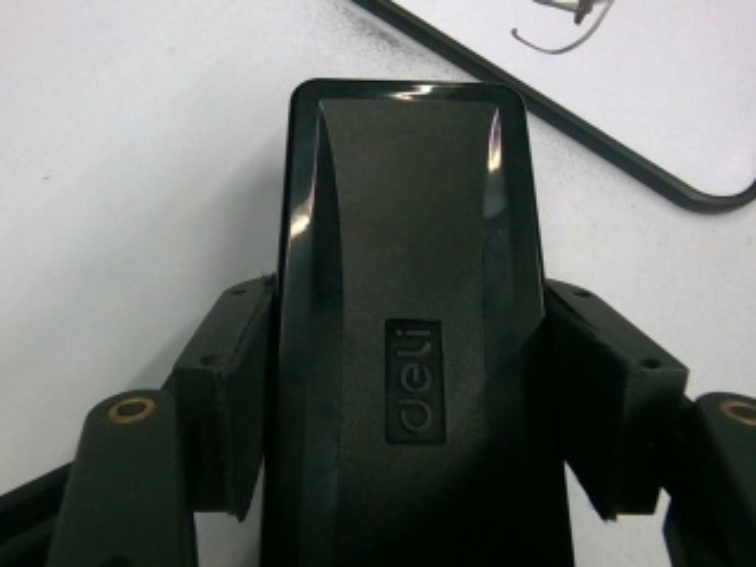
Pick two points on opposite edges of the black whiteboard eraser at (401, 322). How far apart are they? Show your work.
Real span ≈ 4.2 cm
Opposite edges: (279, 322), (542, 322)
Apparent span = 542 - 279 = 263 px
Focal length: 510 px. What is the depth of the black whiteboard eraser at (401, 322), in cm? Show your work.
Depth = focal length × real span / apparent span = 510 × 4.2 / 263 = 8.1 cm
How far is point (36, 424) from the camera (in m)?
0.117
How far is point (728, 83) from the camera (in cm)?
16.2
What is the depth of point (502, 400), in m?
0.077
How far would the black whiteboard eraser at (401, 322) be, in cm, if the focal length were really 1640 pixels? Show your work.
Depth = focal length × real span / apparent span = 1640 × 4.2 / 263 = 26.2 cm
